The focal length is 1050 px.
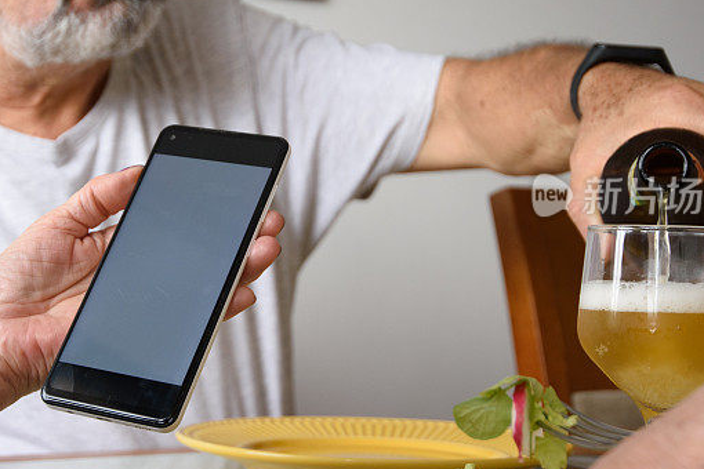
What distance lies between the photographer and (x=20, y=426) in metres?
1.24

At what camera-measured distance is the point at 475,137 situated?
1.41 m

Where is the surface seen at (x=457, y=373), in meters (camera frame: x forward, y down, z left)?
(2.32, 0.30, -0.23)

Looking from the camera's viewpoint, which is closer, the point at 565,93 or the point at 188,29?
the point at 565,93

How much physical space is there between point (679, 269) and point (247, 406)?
83 cm

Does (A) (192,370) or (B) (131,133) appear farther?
(B) (131,133)

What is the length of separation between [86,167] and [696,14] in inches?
76.1

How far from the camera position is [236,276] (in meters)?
0.72

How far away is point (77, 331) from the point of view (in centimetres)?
73

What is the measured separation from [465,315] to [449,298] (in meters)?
0.06

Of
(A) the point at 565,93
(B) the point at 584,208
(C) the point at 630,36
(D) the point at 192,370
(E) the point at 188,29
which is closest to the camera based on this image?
(D) the point at 192,370

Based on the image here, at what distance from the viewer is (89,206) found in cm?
81

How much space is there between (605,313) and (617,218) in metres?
0.13

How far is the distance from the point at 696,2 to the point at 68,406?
2.42 meters

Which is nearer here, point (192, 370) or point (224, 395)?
point (192, 370)

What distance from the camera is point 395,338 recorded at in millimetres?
2217

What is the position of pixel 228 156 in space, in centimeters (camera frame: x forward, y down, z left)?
(80, -6, 9)

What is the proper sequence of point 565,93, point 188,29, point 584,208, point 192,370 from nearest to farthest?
1. point 192,370
2. point 584,208
3. point 565,93
4. point 188,29

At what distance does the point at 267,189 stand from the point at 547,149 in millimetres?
623

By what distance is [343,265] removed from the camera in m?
2.13

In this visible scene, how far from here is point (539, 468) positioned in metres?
0.81

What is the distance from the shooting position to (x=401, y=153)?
4.93ft

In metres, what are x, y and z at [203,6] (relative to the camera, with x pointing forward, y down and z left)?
(1.50, -0.33, 0.21)
